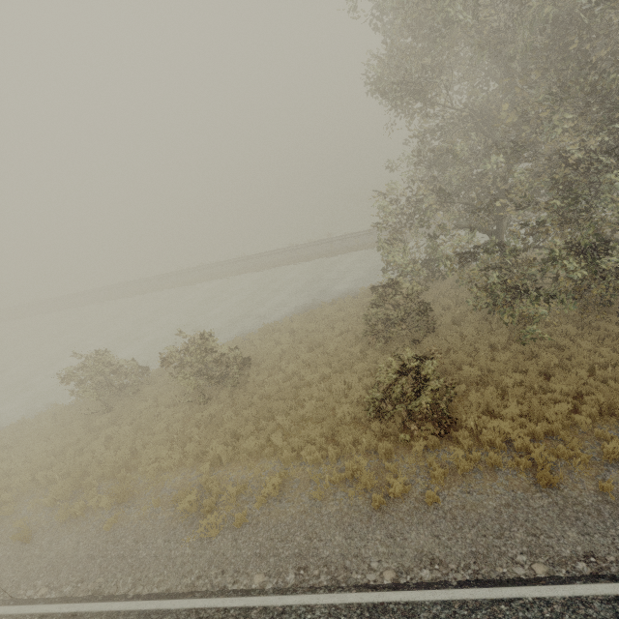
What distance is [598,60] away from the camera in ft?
25.9

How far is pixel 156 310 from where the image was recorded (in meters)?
29.8

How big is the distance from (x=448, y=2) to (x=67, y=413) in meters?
21.4

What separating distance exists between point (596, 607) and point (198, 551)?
837cm

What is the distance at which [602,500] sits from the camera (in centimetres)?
696

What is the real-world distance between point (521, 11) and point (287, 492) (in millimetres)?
14911

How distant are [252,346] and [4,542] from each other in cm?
1124

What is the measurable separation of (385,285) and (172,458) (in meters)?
10.7

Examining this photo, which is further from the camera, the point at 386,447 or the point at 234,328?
the point at 234,328

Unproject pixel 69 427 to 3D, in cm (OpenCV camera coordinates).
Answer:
(-1068, 527, 1376)

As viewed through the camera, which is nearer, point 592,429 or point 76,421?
point 592,429

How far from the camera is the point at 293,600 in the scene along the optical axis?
21.4ft

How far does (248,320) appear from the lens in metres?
21.9

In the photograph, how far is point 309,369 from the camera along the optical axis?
13789 mm

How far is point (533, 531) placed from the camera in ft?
22.1

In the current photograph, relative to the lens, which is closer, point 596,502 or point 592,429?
point 596,502

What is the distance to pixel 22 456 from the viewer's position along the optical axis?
533 inches

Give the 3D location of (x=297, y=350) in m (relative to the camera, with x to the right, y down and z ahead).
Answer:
(-0.62, 2.11, 15.88)

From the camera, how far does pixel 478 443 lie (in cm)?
884

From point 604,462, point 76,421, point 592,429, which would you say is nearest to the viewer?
point 604,462

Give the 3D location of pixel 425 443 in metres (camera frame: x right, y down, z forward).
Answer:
(3.31, 3.83, 8.86)

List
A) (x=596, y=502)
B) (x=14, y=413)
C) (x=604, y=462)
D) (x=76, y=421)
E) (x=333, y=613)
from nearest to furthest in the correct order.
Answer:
(x=333, y=613), (x=596, y=502), (x=604, y=462), (x=76, y=421), (x=14, y=413)
